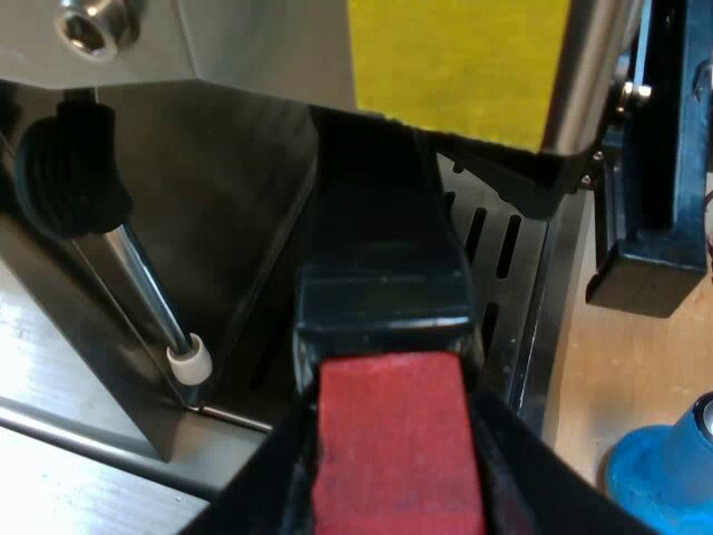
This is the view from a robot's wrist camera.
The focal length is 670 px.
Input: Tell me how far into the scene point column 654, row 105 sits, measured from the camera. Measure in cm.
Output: 16.6 cm
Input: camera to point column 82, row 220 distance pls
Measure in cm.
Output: 15.2 cm
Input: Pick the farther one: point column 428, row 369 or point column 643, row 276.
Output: point column 643, row 276
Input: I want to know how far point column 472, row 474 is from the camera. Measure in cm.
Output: 8.1 cm
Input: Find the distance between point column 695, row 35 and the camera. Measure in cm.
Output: 16.2 cm
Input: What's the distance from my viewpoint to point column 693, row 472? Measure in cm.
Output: 24.3 cm
